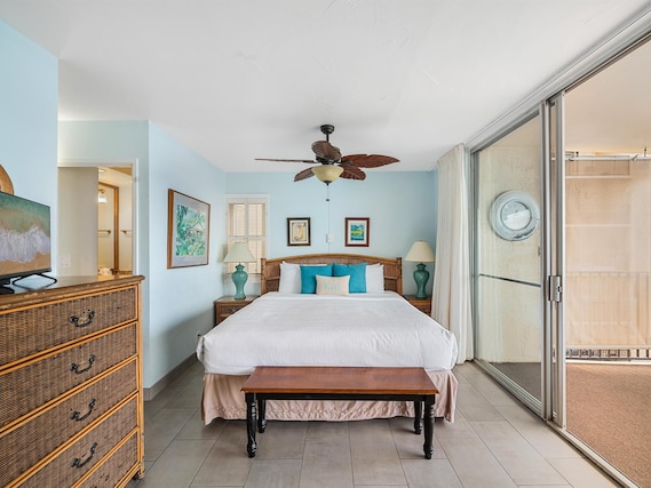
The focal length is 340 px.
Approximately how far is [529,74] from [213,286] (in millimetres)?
4294

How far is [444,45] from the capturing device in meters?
1.96

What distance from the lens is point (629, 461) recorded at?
6.83ft

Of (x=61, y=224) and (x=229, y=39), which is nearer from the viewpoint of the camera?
(x=229, y=39)

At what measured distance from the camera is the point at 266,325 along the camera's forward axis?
2.84 metres

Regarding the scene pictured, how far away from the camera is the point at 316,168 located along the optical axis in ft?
10.1

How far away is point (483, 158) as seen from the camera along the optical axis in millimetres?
3898

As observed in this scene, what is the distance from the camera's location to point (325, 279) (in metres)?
4.48

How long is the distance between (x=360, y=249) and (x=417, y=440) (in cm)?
308

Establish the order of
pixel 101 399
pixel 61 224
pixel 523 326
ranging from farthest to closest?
1. pixel 61 224
2. pixel 523 326
3. pixel 101 399

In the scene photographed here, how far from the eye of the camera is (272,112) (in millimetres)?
2961

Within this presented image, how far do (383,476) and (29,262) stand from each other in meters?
2.18

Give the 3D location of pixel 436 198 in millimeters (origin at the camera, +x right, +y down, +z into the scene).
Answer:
(1674, -688, 5134)

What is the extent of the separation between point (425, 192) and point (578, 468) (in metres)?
3.81

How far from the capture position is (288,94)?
102 inches

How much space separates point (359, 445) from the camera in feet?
7.74

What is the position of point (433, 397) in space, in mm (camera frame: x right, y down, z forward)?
(677, 963, 2144)

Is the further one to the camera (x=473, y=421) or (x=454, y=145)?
(x=454, y=145)

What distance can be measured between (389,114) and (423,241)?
8.08 feet

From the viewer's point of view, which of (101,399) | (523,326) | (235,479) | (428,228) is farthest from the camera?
(428,228)

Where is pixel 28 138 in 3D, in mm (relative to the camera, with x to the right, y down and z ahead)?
(-1684, -596, 1970)

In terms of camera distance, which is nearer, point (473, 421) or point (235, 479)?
point (235, 479)

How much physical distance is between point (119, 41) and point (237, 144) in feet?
6.47
